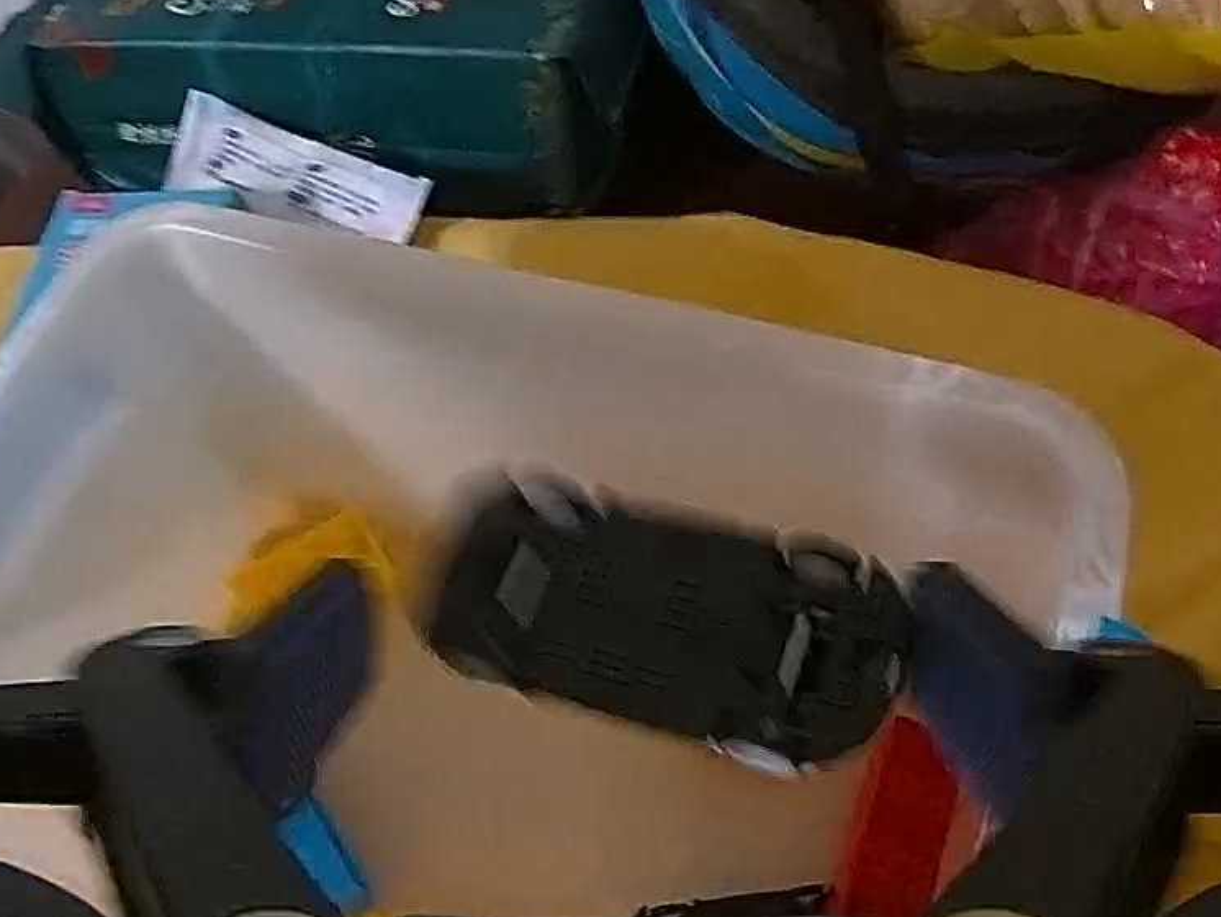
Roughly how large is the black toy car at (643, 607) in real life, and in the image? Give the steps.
True span ≈ 5.2 cm
Opposite edges: (456, 548), (899, 689)
Span in the image = sqrt((899 - 456)^2 + (689 - 548)^2) = 465 px
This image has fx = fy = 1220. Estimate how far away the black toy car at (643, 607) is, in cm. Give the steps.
Depth = focal length * true span / span in the image = 1220 * 5.2 / 465 = 13.6 cm
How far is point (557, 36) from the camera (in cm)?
43.6
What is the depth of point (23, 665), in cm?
28.6
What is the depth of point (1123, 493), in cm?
22.9
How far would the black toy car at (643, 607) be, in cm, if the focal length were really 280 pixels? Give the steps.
Depth = focal length * true span / span in the image = 280 * 5.2 / 465 = 3.1 cm
